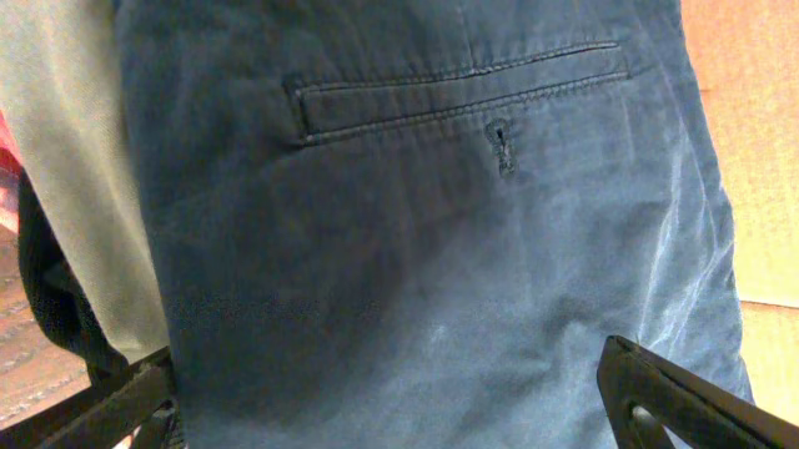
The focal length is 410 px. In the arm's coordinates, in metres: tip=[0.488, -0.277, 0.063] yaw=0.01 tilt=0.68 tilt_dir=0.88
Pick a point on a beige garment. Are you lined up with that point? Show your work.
Beige garment: pixel (59, 62)
Going straight down, the gripper lands at: (360, 351)
Error right in the image ≈ -0.073 m
Error up in the image ≈ 0.071 m
Image right, in the arm's axes = (cos(yaw), sin(yaw)) = (cos(0.01), sin(0.01)) = (1.000, 0.010)
Image up, in the arm's axes = (-sin(yaw), cos(yaw)) = (-0.010, 1.000)
Move = error right · image right + error up · image up = -0.073 · (1.000, 0.010) + 0.071 · (-0.010, 1.000) = (-0.074, 0.070) m
Goal = tip + move = (0.488, -0.277) + (-0.074, 0.070) = (0.414, -0.207) m
Length of the move = √((-0.074)² + 0.070²) = 0.102 m
Lined up (within 0.02 m)? 0.102 ≥ 0.02, so no
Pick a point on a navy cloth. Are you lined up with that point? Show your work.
Navy cloth: pixel (437, 205)
Going straight down, the gripper lands at: (360, 351)
Error right in the image ≈ 0.026 m
Error up in the image ≈ 0.044 m
Image right, in the arm's axes = (cos(yaw), sin(yaw)) = (cos(0.01), sin(0.01)) = (1.000, 0.010)
Image up, in the arm's axes = (-sin(yaw), cos(yaw)) = (-0.010, 1.000)
Move = error right · image right + error up · image up = 0.026 · (1.000, 0.010) + 0.044 · (-0.010, 1.000) = (0.026, 0.044) m
Goal = tip + move = (0.488, -0.277) + (0.026, 0.044) = (0.514, -0.233) m
Length of the move = √(0.026² + 0.044²) = 0.051 m
Lined up (within 0.02 m)? 0.051 ≥ 0.02, so no
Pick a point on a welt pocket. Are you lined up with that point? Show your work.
Welt pocket: pixel (347, 107)
Going straight down, the gripper lands at: (360, 351)
Error right in the image ≈ -0.005 m
Error up in the image ≈ 0.069 m
Image right, in the arm's axes = (cos(yaw), sin(yaw)) = (cos(0.01), sin(0.01)) = (1.000, 0.010)
Image up, in the arm's axes = (-sin(yaw), cos(yaw)) = (-0.010, 1.000)
Move = error right · image right + error up · image up = -0.005 · (1.000, 0.010) + 0.069 · (-0.010, 1.000) = (-0.006, 0.069) m
Goal = tip + move = (0.488, -0.277) + (-0.006, 0.069) = (0.482, -0.208) m
Length of the move = √((-0.006)² + 0.069²) = 0.069 m
Lined up (within 0.02 m)? 0.069 ≥ 0.02, so no
